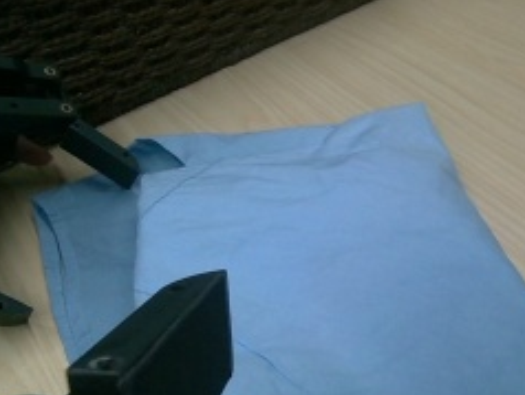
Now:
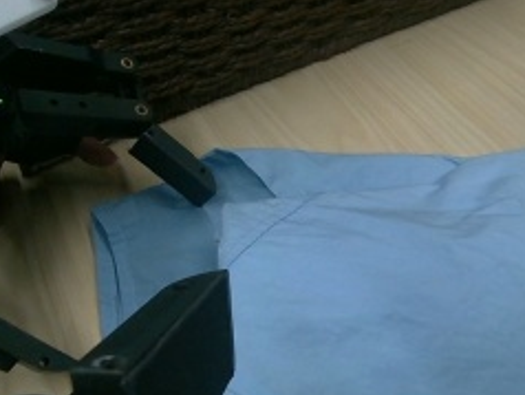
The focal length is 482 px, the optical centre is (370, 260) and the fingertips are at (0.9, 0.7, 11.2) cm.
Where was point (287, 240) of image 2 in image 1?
[194, 190]
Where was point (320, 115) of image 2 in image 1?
[230, 108]
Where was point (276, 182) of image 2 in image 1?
[190, 158]
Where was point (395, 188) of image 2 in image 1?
[288, 150]
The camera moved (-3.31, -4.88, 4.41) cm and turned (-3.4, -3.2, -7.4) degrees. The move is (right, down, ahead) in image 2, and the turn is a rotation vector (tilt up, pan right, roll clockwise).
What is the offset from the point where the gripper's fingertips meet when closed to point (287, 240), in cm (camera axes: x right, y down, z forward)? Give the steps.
In image 1: (194, 190)
Lens distortion: small
With the camera's turn undone = (194, 190) rotated by (3.4, 3.2, 7.4) degrees = (234, 142)
Shift in y = 142 - 240 = -98 px
Pixels from centre = 142 - 260 = -118 px
Depth = (focal length * move down - pixels from centre * move ahead) / shift = (482 * (-4.88) - (-118) * 4.41) / (-98) = (-2352.16 - (-520.38)) / (-98) = -1831.78 / (-98) = 18.7 cm
Right of the camera = (x - centre x) * depth / focal length = (287 - 370) * 18.7 / 482 = -3.2 cm
Down from the camera = (y - centre y) * depth / focal length = (240 - 260) * 18.7 / 482 = -0.8 cm
From the fingertips = (right, down, depth) - fingertips = (-3.2, -0.8, 18.7) - (0.9, 0.7, 11.2) = (-4.1, -1.5, 7.5) cm
Is that point where the fingertips would close? no
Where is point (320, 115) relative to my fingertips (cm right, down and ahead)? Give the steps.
In image 1: (230, 108)
Lens distortion: small
With the camera's turn undone = (230, 108) rotated by (3.4, 3.2, 7.4) degrees = (279, 63)
Shift in y = 63 - 115 = -52 px
Pixels from centre = 63 - 260 = -197 px
Depth = (focal length * move down - pixels from centre * move ahead) / shift = (482 * (-4.88) - (-197) * 4.41) / (-52) = (-2352.16 - (-868.77)) / (-52) = -1483.39 / (-52) = 28.5 cm
Right of the camera = (x - centre x) * depth / focal length = (320 - 370) * 28.5 / 482 = -3.0 cm
Down from the camera = (y - centre y) * depth / focal length = (115 - 260) * 28.5 / 482 = -8.6 cm
From the fingertips = (right, down, depth) - fingertips = (-3.0, -8.6, 28.5) - (0.9, 0.7, 11.2) = (-3.9, -9.3, 17.3) cm
Is that point where the fingertips would close? no
